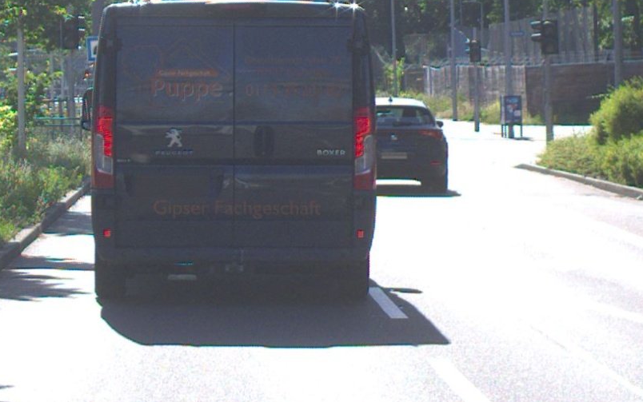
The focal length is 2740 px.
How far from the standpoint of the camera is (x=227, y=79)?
18740 millimetres

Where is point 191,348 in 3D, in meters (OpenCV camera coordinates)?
(-0.77, 0.87, 16.26)

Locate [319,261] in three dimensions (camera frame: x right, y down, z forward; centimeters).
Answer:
(-1, 41, 1873)

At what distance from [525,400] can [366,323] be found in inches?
183

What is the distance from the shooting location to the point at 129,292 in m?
19.4

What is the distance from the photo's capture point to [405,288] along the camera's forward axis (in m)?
21.0

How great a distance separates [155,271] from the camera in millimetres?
18855

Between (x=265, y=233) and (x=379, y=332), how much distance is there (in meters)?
1.63

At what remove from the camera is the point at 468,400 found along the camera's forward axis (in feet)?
44.5

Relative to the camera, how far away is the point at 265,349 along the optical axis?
16.2 m

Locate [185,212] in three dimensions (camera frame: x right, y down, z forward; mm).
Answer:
(-926, 77, 18733)

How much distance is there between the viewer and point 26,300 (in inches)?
784

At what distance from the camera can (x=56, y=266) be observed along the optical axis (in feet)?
77.6

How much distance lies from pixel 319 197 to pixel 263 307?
0.94 m

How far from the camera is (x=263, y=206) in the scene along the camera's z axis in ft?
61.6
